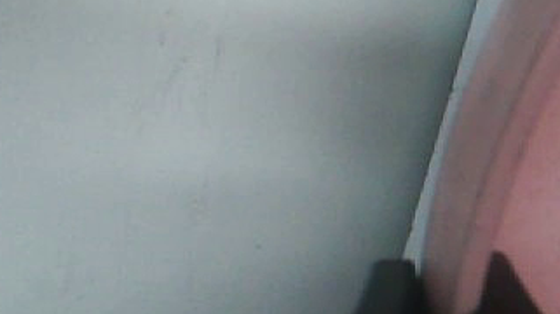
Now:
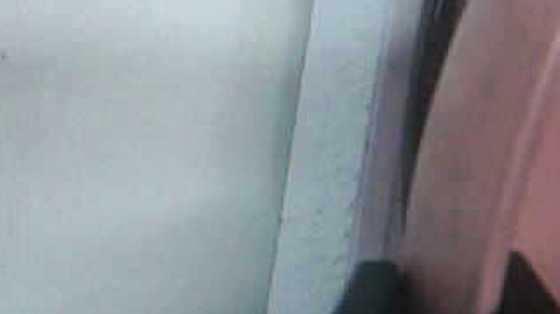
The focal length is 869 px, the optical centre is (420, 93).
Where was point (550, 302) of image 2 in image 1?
on the gripper
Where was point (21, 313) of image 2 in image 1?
[212, 141]
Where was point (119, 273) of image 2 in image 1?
[296, 120]
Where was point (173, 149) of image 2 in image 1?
[358, 12]
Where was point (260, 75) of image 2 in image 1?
out of view
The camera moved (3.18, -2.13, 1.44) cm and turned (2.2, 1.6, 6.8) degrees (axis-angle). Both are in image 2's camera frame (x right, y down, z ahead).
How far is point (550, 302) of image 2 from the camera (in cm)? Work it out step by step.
Match in image 1: it moves with the camera, so can't triangulate
Depth by eye ≈ 10.4 cm
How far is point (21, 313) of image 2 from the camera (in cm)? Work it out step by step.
Match in image 1: (212, 141)
Lens distortion: small
Corrected for the turn = (212, 141) rotated by (-2.2, -1.6, -6.8) degrees = (195, 201)
Disparity in x = 195 - 21 = 174 px
Pixels from centre = 195 - 420 = -225 px
Depth = (focal length × move right - pixels from centre × move ahead) / disparity = (869 × 3.18 - (-225) × 1.44) / 174 = (2763.42 - (-324)) / 174 = 3087.42 / 174 = 17.7 cm
